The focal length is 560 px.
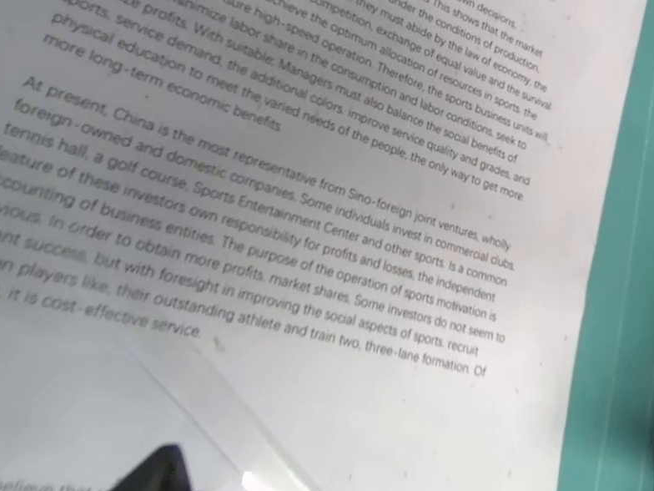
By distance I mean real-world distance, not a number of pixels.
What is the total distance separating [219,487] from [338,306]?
50mm

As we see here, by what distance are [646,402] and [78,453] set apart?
0.18 metres

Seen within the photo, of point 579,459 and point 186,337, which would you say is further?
point 579,459

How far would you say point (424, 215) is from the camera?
178mm

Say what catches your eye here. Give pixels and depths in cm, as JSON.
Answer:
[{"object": "files", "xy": [307, 88], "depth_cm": 16.9}]

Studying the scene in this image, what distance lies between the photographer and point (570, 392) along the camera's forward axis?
191mm

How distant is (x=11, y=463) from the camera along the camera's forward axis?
155 millimetres

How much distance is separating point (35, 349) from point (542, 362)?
144mm

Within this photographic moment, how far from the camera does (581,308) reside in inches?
7.57

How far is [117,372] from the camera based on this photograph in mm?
159

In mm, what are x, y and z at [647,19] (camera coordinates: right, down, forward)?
(132, -86, 201)

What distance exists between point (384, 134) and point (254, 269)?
0.175 feet

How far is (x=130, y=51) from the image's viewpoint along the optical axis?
0.518 feet

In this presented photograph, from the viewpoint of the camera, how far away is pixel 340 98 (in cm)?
17.1

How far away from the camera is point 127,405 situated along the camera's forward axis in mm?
160

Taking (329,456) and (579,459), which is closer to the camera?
(329,456)

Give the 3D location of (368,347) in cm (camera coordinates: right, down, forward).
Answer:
(1.4, 2.7, 17.4)
